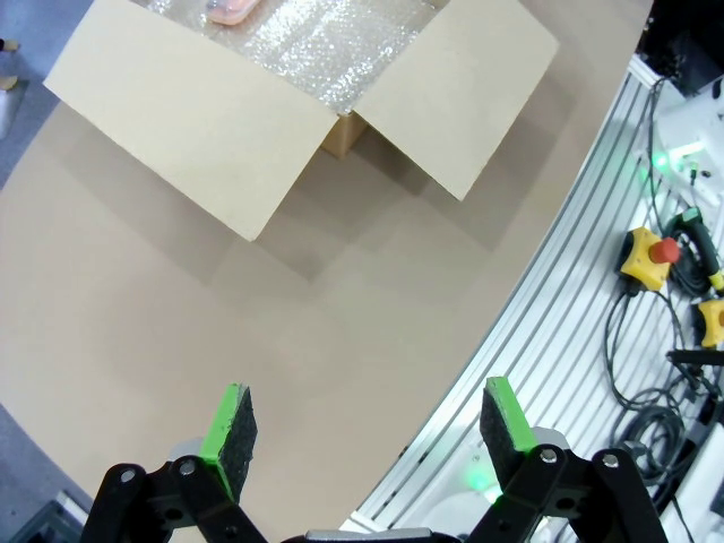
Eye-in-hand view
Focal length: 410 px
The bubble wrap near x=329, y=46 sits 40.8 centimeters from the camera.
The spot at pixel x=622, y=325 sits 57.5 centimeters from the camera.
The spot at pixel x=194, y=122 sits 31.8 centimeters from the camera.
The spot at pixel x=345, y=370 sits 39.3 centimeters from the camera.
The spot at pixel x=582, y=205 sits 58.9 centimeters from the camera.
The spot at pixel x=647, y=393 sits 56.6 centimeters from the camera.
